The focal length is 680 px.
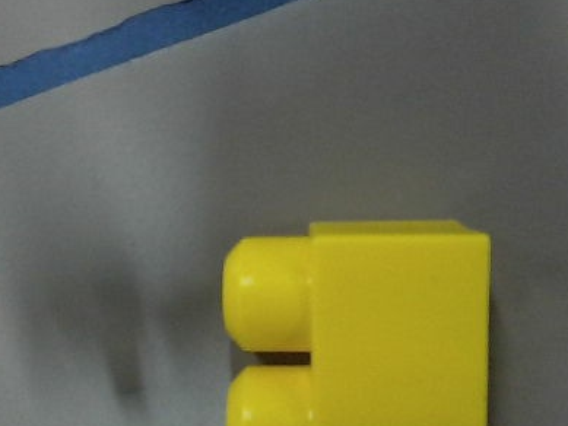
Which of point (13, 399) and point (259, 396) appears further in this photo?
point (13, 399)

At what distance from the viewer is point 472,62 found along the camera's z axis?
0.556 ft

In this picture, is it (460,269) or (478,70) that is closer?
(460,269)

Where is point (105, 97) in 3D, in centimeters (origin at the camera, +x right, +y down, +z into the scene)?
(-4.5, -2.9, 16.9)

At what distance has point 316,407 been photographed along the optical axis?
0.478 feet

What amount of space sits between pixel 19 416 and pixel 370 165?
11.3 centimetres

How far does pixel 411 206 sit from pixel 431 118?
2.3 cm

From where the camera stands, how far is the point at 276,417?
15.0cm

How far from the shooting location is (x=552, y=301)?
0.574 feet

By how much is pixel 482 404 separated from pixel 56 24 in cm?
13.5

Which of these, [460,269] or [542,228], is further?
[542,228]

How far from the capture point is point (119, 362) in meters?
0.176

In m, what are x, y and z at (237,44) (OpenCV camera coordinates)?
(-0.012, -0.042, 0.169)

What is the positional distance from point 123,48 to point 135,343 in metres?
0.076

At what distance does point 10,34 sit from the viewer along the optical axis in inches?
6.61

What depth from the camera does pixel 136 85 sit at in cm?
16.9

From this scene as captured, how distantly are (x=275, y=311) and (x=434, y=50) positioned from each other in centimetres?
7.6

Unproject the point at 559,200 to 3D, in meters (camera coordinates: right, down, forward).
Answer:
(0.070, -0.003, 0.173)

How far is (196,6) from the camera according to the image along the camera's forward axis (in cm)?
16.8

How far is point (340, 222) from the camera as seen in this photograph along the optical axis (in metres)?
0.173
